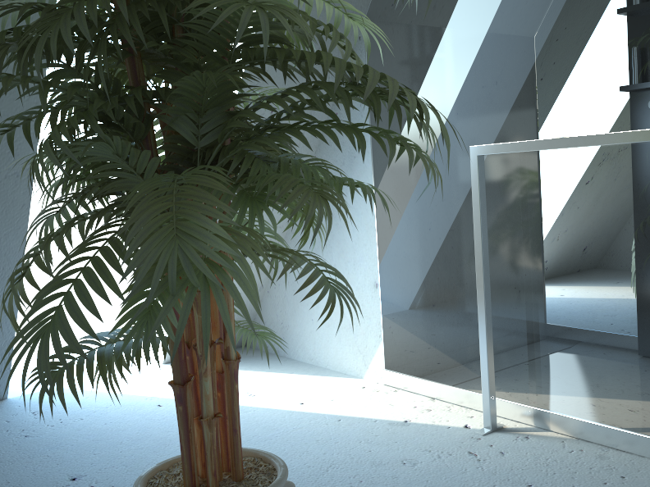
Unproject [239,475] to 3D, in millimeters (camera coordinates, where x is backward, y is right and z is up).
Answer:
(-1351, -158, -429)

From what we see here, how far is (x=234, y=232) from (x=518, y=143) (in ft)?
4.10

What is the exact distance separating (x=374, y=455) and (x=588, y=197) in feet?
3.07

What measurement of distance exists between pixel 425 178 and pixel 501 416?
0.82m

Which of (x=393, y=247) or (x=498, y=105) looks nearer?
(x=498, y=105)

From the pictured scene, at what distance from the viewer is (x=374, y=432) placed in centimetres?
226

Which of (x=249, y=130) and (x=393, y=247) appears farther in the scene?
(x=393, y=247)

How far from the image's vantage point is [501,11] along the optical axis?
7.07 ft

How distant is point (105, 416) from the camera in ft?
8.52

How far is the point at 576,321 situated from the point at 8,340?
200cm

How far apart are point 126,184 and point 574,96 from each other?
4.35 feet

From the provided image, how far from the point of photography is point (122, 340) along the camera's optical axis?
1.28 metres

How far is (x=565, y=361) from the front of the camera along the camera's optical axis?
83.1 inches

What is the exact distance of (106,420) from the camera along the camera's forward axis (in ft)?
8.39

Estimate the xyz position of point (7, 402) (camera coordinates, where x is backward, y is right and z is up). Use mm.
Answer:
(-2852, -1236, -622)

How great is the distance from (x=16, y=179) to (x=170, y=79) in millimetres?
1311

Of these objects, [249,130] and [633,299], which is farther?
[633,299]

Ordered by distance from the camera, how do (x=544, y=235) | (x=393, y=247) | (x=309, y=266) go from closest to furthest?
(x=309, y=266), (x=544, y=235), (x=393, y=247)

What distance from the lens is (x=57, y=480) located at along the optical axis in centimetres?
205

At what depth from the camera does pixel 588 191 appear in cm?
199

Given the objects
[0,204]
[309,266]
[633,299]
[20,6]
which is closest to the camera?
[20,6]

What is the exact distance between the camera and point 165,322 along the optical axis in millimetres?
1109

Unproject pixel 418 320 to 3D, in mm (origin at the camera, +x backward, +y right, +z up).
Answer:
(-2580, 333, -271)
